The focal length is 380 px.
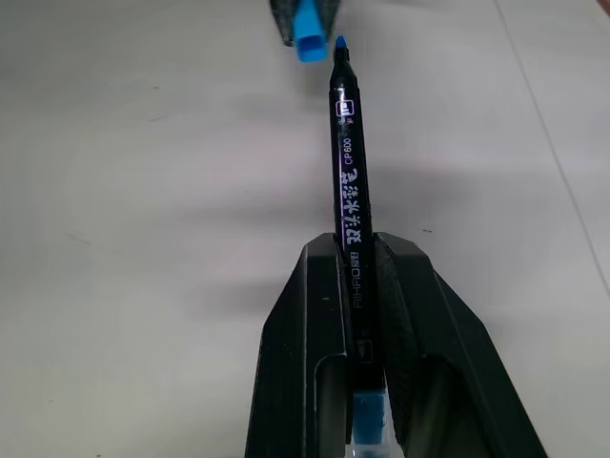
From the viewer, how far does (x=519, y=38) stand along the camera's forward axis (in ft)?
0.852

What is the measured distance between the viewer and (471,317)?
0.213 ft

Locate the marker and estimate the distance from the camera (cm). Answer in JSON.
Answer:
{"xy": [346, 143], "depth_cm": 9.9}

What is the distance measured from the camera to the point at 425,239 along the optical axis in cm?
19.7

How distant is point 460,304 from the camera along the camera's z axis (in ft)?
0.217

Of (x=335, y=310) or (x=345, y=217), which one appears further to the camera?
(x=345, y=217)

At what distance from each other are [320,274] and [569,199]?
23.2 centimetres

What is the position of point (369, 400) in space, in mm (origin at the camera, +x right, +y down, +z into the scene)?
(15, 36, 79)

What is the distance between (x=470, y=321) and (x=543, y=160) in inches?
8.79

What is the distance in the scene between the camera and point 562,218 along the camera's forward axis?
22.9cm

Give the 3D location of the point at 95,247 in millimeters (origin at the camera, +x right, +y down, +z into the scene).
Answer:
(-89, 8, 162)

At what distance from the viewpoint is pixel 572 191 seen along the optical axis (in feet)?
0.767

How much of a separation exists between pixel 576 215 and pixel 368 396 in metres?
0.224

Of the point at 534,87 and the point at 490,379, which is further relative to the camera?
the point at 534,87

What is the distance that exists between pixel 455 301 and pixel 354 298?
2.4 cm

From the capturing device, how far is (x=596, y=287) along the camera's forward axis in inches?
8.60

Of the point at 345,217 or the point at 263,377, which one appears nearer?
the point at 263,377

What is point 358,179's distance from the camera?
3.77 inches
